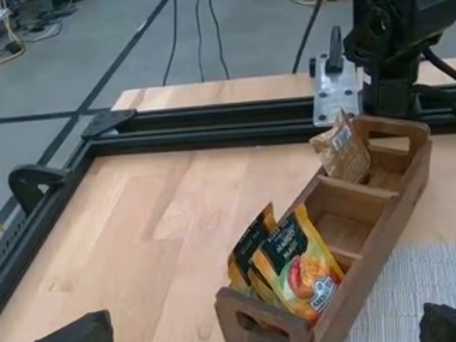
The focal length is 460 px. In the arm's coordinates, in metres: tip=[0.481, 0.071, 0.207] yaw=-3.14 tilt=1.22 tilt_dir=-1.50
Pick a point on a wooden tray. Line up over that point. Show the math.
Wooden tray: at (377, 247)
Where the gripper would land: below the picture
Gap right in the picture: about 0.081 m
Gap up in the picture: about 0.191 m
Picture right, in the arm's axes = (cos(yaw), sin(yaw)) = (cos(-3.14), sin(-3.14)) = (-1.000, -0.002)
Picture up, in the arm's axes = (-sin(yaw), cos(yaw)) = (0.002, -1.000)
Move = gap right * picture right + gap up * picture up = 0.081 * (-1.000, -0.002) + 0.191 * (0.002, -1.000) = (-0.081, -0.191) m
Goal = tip + move = (0.481, 0.071) + (-0.081, -0.191) = (0.400, -0.120) m
Length of the move = sqrt((-0.081)^2 + (-0.191)^2) = 0.207 m
Already lined up (within 0.02 m)? 0.207 >= 0.02, so no
